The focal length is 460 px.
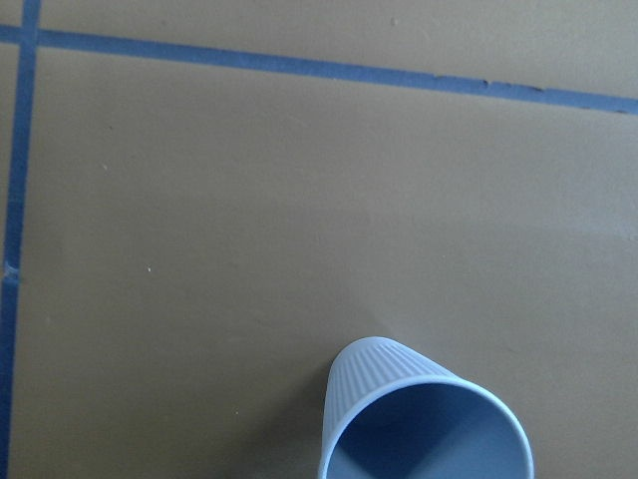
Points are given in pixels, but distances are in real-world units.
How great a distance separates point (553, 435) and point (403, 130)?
214mm

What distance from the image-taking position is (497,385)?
28.8cm

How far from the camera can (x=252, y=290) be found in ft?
0.90

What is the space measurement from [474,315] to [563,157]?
0.11 meters

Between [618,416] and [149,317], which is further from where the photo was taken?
[618,416]

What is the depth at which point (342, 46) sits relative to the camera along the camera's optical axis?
274mm

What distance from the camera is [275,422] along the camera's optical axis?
0.28m

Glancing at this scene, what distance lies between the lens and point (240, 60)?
0.27 meters

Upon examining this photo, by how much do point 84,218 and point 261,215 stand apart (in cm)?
10.1

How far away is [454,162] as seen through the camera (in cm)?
28.1

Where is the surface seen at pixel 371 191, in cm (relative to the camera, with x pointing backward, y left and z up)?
(-27.8, -3.1, 3.1)

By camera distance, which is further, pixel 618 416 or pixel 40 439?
pixel 618 416

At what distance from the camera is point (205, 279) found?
27.3cm

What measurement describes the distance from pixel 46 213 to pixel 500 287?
0.27 m

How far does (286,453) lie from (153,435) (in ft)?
0.26

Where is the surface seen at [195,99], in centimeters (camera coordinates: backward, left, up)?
(-26.9, 7.2, 8.3)

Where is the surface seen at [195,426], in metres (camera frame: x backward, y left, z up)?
(-0.275, 0.073, -0.109)

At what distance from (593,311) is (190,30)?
298 mm

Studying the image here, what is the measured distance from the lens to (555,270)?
288mm

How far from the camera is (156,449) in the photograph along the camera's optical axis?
27.4 cm
